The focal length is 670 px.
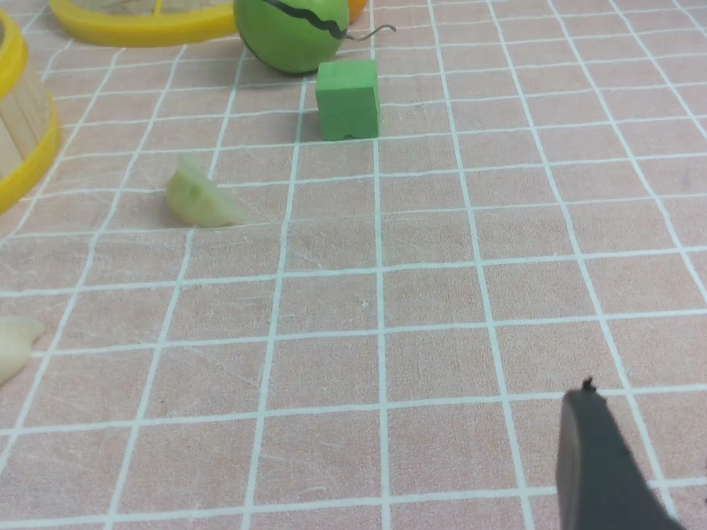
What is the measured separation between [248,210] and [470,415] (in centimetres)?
17.3

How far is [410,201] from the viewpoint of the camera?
357 millimetres

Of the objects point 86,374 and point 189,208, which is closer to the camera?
point 86,374

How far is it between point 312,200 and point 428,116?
4.07 inches

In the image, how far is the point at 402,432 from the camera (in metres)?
0.25

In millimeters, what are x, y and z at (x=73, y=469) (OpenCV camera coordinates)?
(-104, 77, 258)

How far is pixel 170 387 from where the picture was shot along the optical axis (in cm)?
28.2

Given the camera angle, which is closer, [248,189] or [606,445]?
[606,445]

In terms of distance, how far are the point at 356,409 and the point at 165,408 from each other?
77 mm

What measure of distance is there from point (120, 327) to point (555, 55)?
1.101ft

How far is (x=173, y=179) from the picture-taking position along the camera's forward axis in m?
0.36

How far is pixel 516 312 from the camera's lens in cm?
29.1

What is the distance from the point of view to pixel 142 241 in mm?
353

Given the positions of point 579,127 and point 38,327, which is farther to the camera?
point 579,127

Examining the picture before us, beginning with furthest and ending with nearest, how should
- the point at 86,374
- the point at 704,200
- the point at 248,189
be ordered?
the point at 248,189 > the point at 704,200 > the point at 86,374

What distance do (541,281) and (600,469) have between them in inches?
8.90

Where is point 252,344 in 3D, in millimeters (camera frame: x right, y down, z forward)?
(-44, 35, 294)

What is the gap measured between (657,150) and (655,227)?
0.07 metres

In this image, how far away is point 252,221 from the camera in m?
0.36

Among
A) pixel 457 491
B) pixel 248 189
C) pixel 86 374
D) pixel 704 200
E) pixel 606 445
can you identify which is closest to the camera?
pixel 606 445

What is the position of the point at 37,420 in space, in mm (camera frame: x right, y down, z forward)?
(-126, 62, 276)

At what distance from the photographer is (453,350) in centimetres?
27.9

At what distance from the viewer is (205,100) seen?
457 mm
